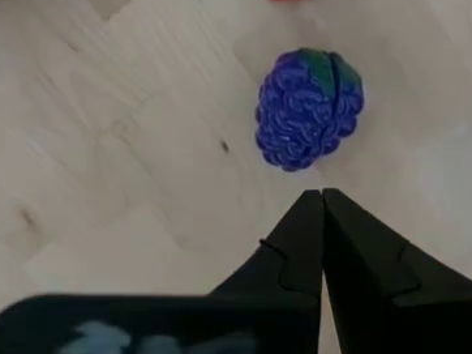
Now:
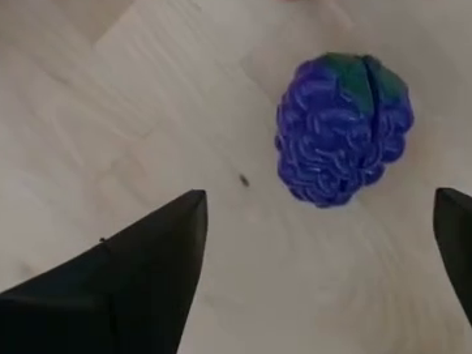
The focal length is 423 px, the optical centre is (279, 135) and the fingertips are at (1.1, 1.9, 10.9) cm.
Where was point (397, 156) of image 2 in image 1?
[349, 132]
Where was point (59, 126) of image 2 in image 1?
[67, 87]
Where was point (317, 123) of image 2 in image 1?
[291, 100]
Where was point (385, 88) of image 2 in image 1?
[344, 78]
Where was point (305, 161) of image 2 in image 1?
[279, 129]
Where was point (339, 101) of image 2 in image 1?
[309, 85]
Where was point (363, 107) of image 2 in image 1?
[327, 91]
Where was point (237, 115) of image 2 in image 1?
[225, 91]
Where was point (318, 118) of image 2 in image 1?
[293, 96]
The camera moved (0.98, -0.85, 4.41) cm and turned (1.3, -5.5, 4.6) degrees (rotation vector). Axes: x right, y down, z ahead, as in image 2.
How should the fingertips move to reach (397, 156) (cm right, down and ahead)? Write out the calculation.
In image 1: (349, 132)
Lens distortion: small
Corrected for the turn = (349, 132) rotated by (-1.3, 5.5, -4.6) degrees = (391, 134)
Shift in y = 134 - 156 = -22 px
Pixels from centre = 134 - 135 = -1 px
Depth = (focal length * move down - pixels from centre * move ahead) / shift = (423 * (-0.85) - (-1) * 4.41) / (-22) = (-359.55 - (-4.41)) / (-22) = -355.14 / (-22) = 16.1 cm
Right of the camera = (x - centre x) * depth / focal length = (397 - 279) * 16.1 / 423 = 4.5 cm
Down from the camera = (y - centre y) * depth / focal length = (156 - 135) * 16.1 / 423 = 0.8 cm
Offset = (right, down, depth) - fingertips = (4.5, 0.8, 16.1) - (1.1, 1.9, 10.9) = (3.4, -1.1, 5.2) cm
Would the fingertips close on that exact spot? no
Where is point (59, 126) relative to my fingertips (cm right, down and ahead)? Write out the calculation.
In image 1: (67, 87)
Lens distortion: small
Corrected for the turn = (67, 87) rotated by (-1.3, 5.5, -4.6) degrees = (113, 113)
Shift in x = 113 - 59 = 54 px
Pixels from centre = 113 - 279 = -166 px
Depth = (focal length * move right - pixels from centre * move ahead) / shift = (423 * 0.98 - (-166) * 4.41) / 54 = (414.54 - (-732.06)) / 54 = 1146.6 / 54 = 21.2 cm
Right of the camera = (x - centre x) * depth / focal length = (59 - 279) * 21.2 / 423 = -11.0 cm
Down from the camera = (y - centre y) * depth / focal length = (126 - 135) * 21.2 / 423 = -0.5 cm
Offset = (right, down, depth) - fingertips = (-11.0, -0.5, 21.2) - (1.1, 1.9, 10.9) = (-12.1, -2.4, 10.3) cm
Would the fingertips close on that exact spot? no
